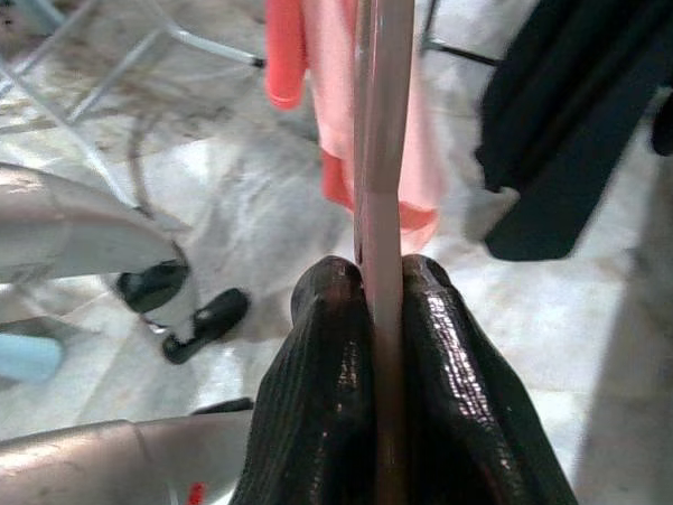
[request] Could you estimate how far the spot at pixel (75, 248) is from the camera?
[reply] 406 mm
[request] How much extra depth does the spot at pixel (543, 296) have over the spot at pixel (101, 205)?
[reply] 395 mm
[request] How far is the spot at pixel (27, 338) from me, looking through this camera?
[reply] 821 mm
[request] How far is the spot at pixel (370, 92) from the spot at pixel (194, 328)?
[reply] 771 mm
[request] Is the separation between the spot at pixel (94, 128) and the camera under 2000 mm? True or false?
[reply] true
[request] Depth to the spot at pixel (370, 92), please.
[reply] 73 mm
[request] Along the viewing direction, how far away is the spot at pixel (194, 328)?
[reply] 785 mm
